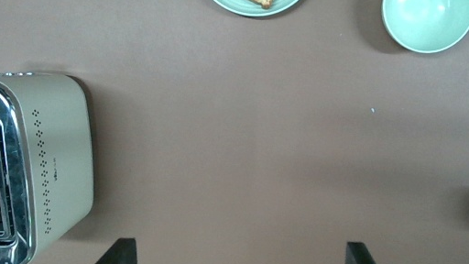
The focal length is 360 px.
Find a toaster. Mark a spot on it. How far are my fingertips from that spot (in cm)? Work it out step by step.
Where the fingertips would meet: at (241, 261), depth ≈ 16.4 cm
Toaster: at (29, 141), depth ≈ 43.2 cm
Ahead = object depth - fingertip depth = 43.2 - 16.4 = 26.8 cm
Right of the fingertips ≈ -27.7 cm
Down from the fingertips ≈ -4.4 cm
Straight-line distance = √(ahead² + right² + down²) = √(26.8² + (-27.7)² + (-4.4)²) = 38.8 cm
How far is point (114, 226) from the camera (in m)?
0.624
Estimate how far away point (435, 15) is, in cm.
54.3
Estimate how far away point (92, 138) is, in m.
0.597
